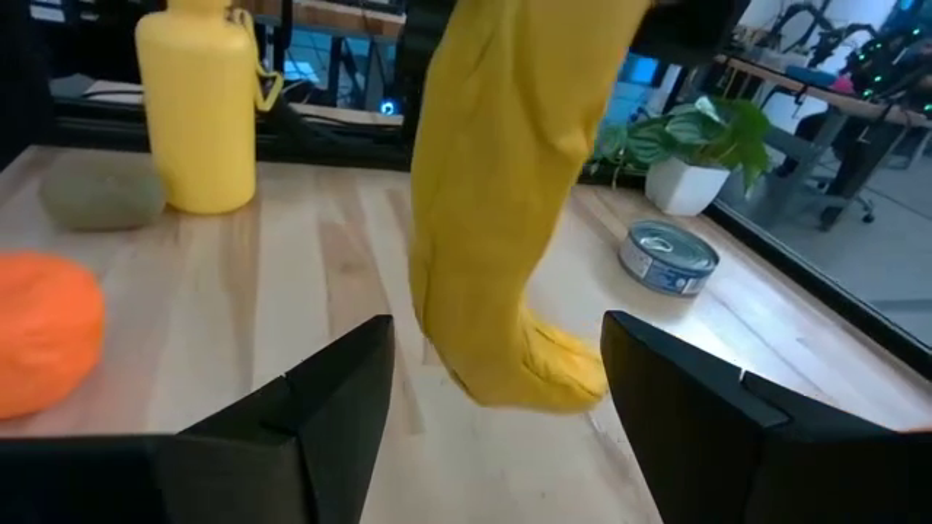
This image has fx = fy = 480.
Q: I want a half-size crop that includes the plant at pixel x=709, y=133. Which half do I discard, right or left?
A: left
Q: With 12 o'clock as straight ahead, which is closer to the direction of the plant for a viewer in front of the camera looking back at it: 3 o'clock or 9 o'clock?
A: 9 o'clock
